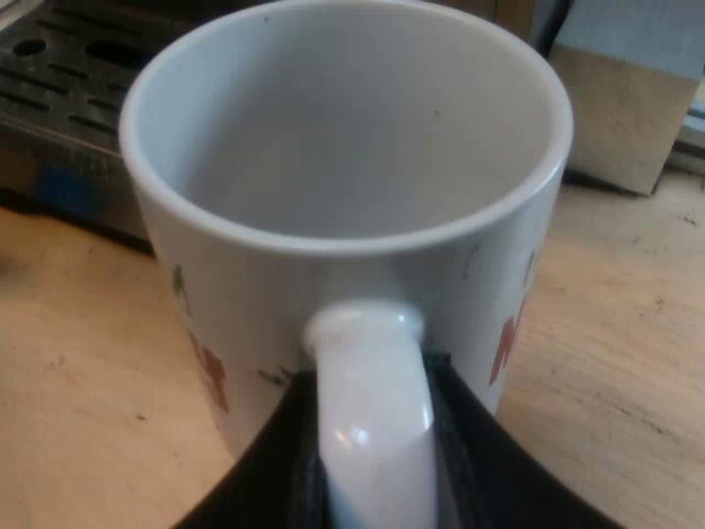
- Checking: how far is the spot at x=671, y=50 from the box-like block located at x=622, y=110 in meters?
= 0.037
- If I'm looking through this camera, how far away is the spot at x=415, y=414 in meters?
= 0.090
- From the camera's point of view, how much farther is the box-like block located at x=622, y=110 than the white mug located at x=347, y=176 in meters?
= 0.179
